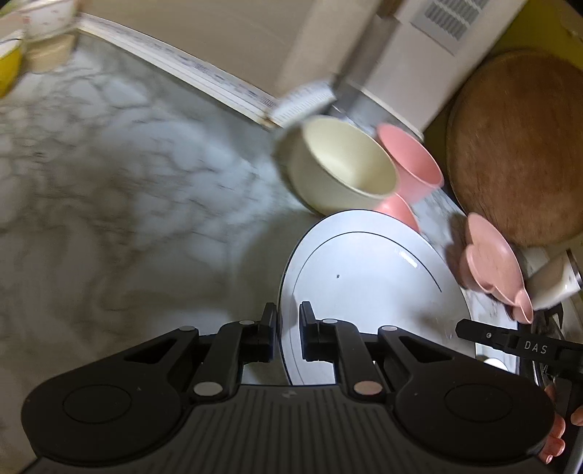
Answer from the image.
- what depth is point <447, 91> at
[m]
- roughly 0.319 m
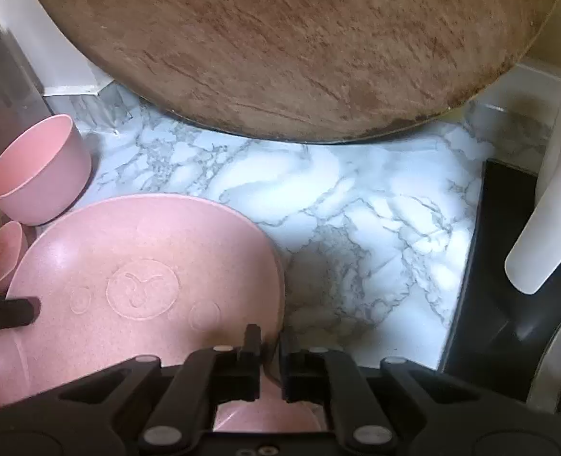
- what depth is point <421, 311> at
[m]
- roughly 0.183 m
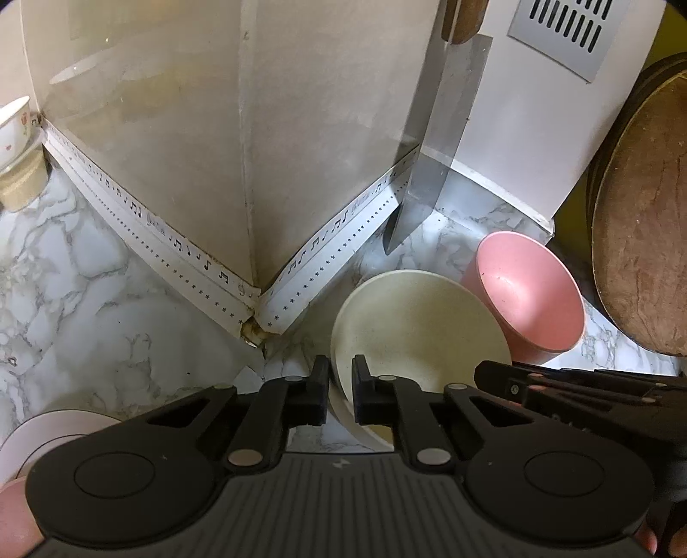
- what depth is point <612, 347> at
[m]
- roughly 0.264 m
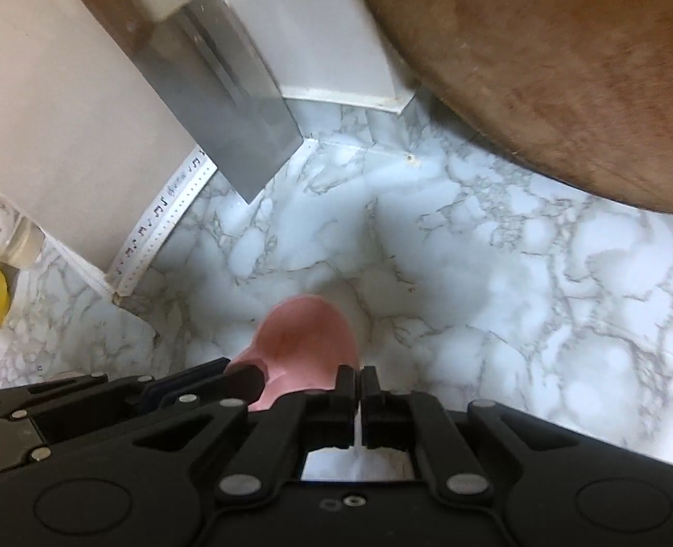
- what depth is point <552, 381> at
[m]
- roughly 0.213 m
